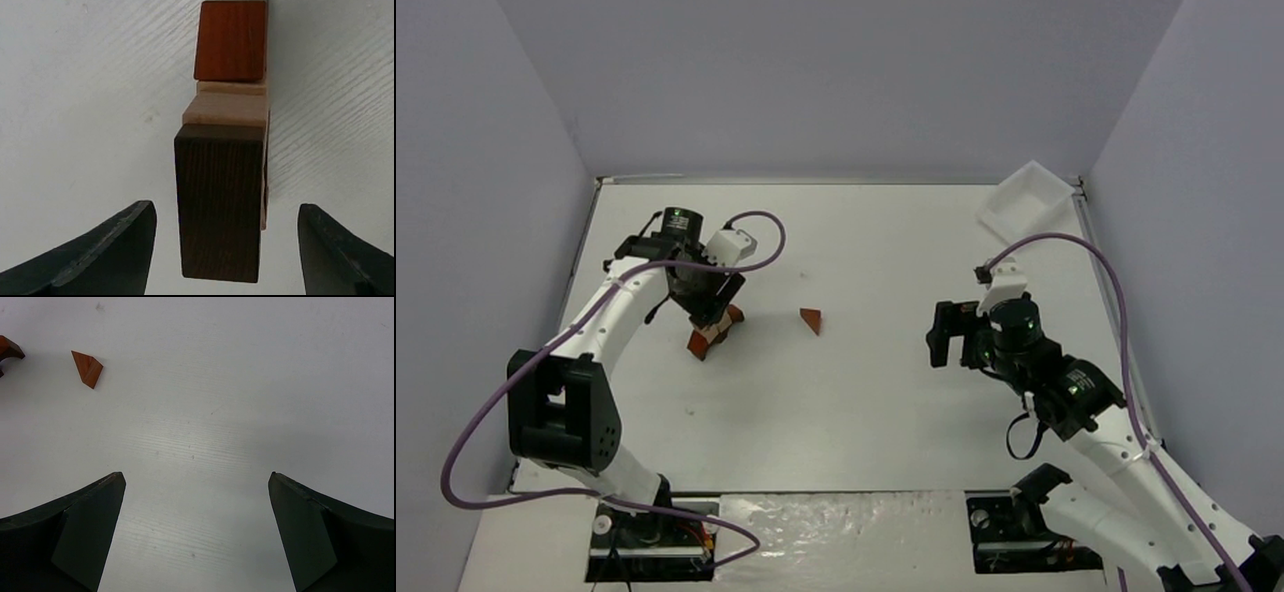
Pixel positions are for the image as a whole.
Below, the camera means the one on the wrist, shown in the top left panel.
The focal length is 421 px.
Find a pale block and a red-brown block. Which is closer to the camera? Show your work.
Pale block: at (225, 106), depth ≈ 15.9 cm
Red-brown block: at (231, 40), depth ≈ 18.0 cm
Compare the depths: 15.9 < 18.0
Closer: pale block
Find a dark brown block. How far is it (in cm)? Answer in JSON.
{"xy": [219, 206], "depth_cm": 14.9}
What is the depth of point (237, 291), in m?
0.297
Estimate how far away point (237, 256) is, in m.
0.157
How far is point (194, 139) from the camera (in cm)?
14.0
